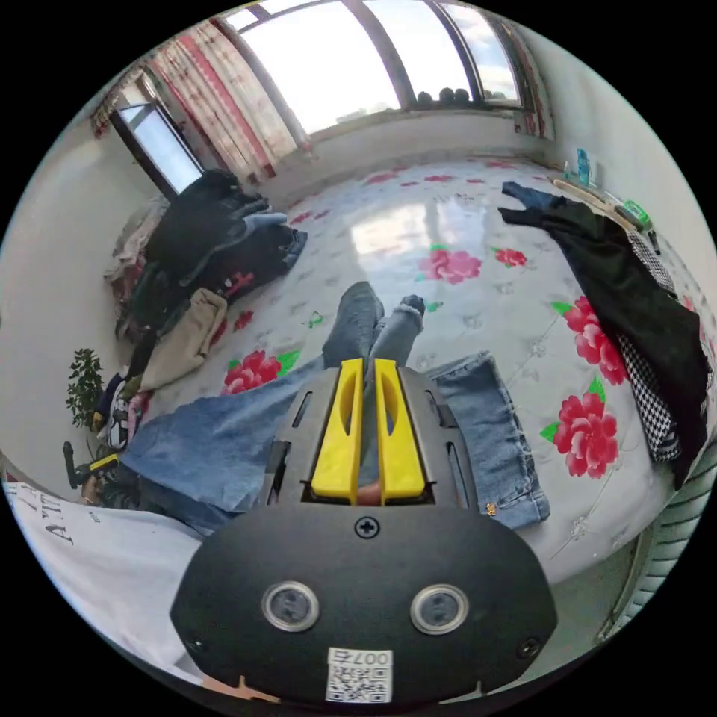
Input: Estimate the true distance between pixel (187,369) and the bed at (447,223).
Output: 104.9 cm
Input: Does pixel (512,290) appear deeper in the image than the bed at (447,223)? Answer yes or no.
Output: no
Input: Work out how far pixel (219,280) is from the camera's viewpoint.
Output: 66.9 cm
Input: How long would a straight line from pixel (512,290) to pixel (541,402) be?
Output: 25.4 cm
Input: Give the 3D distance separating pixel (293,336) and pixel (219,280).
Output: 47.9 cm
Input: Looking at this photo, what's the depth of pixel (187,369)?
Output: 62.6 cm
Input: depth of pixel (293,336)
Output: 51.2 cm
Input: What is the Euclidean distance between pixel (385,216) and pixel (220,228)?
Output: 59.8 cm
